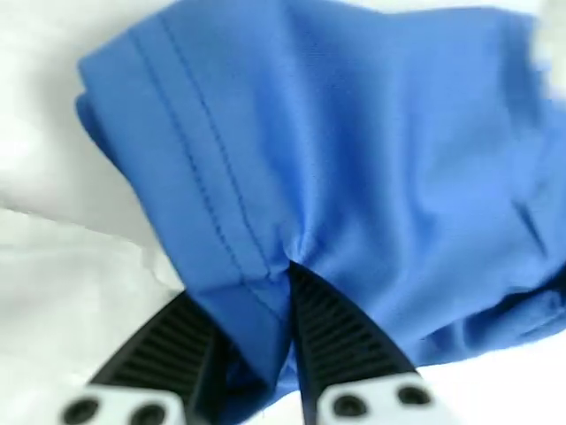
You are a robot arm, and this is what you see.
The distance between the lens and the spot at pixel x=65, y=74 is 13 cm.
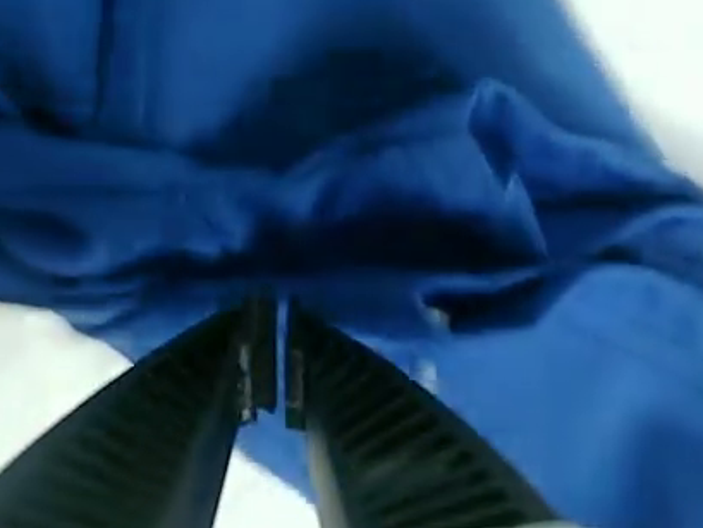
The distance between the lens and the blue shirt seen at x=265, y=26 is 14 cm.
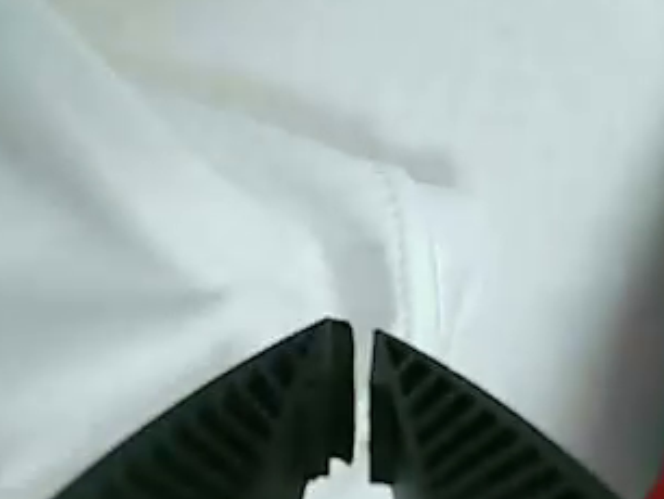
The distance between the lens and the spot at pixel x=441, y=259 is 21 cm.
